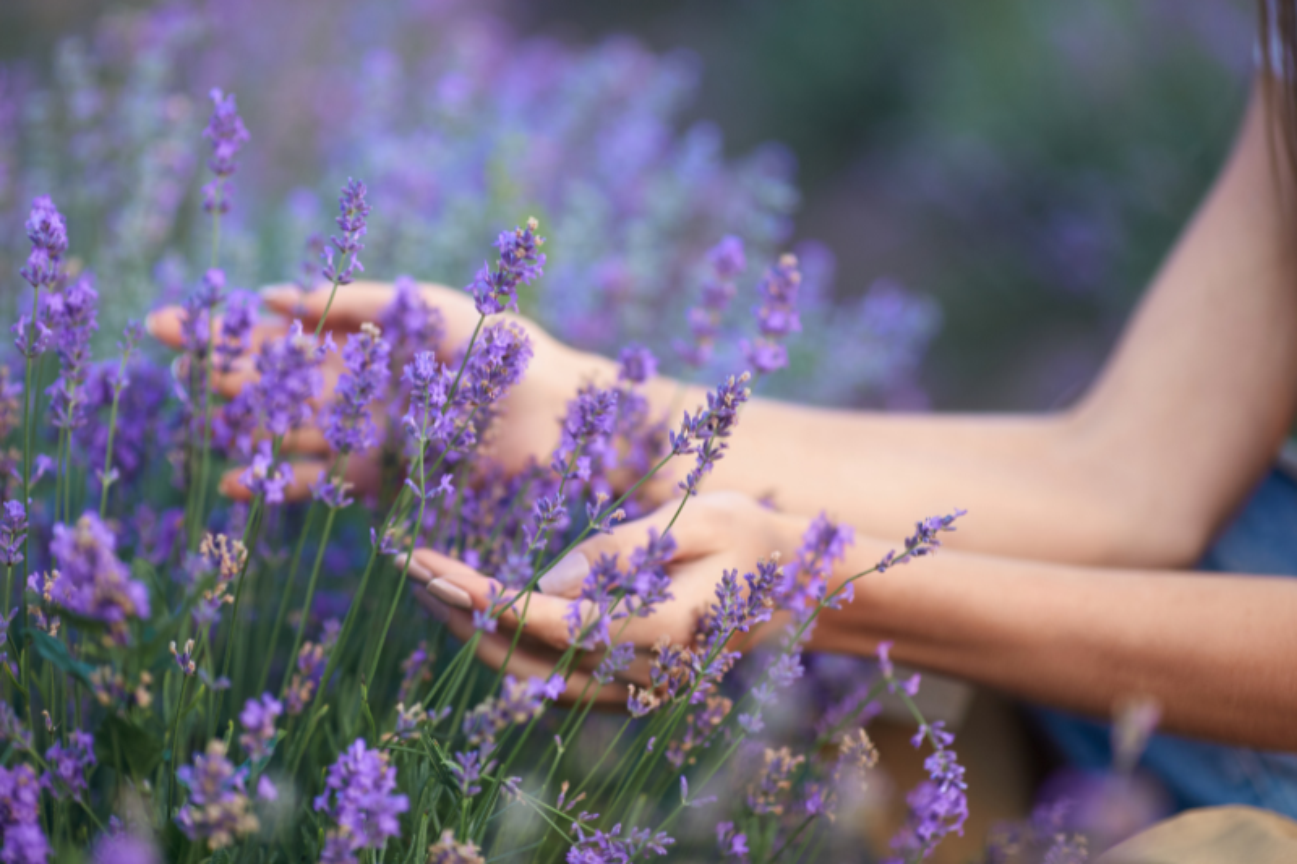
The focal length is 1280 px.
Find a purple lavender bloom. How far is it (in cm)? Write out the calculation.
Pixel: (72, 349)
Edge pixels: (65, 428), (78, 279)
Size in pixels = sqrt((78 - 65)^2 + (428 - 279)^2) = 150 px
Actual size ≈ 5.3 cm
Depth = focal length * actual size / size in pixels = 1280 * 5.3 / 150 = 45.2 cm
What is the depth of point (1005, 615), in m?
0.560
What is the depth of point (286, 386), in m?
0.421
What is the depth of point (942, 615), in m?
0.556
